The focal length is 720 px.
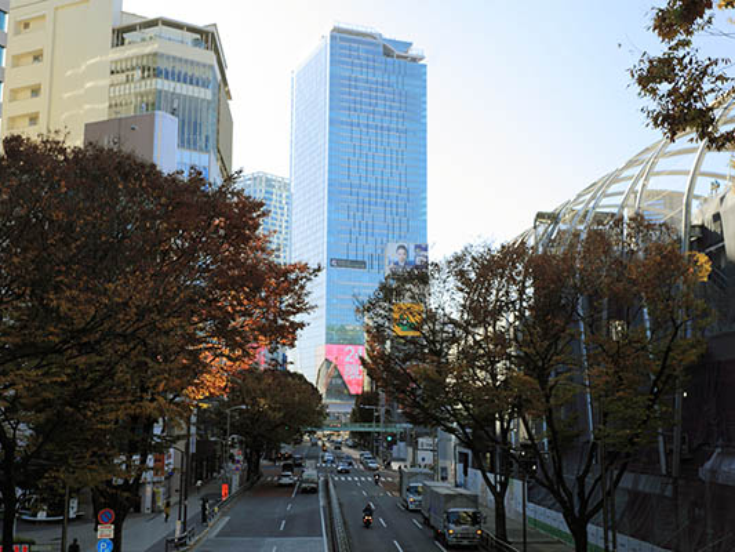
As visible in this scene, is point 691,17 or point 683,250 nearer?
point 691,17

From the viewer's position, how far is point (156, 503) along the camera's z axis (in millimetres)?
48232

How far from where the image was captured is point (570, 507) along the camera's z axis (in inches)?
1031

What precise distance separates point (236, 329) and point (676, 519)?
60.7ft

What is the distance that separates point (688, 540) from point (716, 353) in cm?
683

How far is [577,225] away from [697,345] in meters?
14.5

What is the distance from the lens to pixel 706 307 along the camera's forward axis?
23146 mm

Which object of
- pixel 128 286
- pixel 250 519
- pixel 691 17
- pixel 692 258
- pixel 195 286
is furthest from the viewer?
pixel 250 519

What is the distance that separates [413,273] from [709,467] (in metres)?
15.8

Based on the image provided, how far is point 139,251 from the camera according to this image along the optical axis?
57.4ft

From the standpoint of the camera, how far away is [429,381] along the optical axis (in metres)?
32.0

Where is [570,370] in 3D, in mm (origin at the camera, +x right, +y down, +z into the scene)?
(8510, 3967, 30133)

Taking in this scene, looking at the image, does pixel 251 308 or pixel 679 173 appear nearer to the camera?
pixel 251 308

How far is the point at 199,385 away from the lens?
21.9 m

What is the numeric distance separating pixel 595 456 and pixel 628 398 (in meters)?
12.7

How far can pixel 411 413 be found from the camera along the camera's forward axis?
123ft

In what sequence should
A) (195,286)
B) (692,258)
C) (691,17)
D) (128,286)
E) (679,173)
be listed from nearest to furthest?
(691,17) < (128,286) < (195,286) < (692,258) < (679,173)

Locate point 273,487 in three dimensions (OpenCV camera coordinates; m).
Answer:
(-8.88, 20.03, 67.95)

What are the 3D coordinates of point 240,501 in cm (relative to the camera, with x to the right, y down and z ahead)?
(-962, 1710, 5445)

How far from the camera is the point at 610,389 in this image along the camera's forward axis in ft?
79.7

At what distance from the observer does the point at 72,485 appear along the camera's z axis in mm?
16944

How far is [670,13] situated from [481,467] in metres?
28.8

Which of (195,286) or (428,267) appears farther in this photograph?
(428,267)
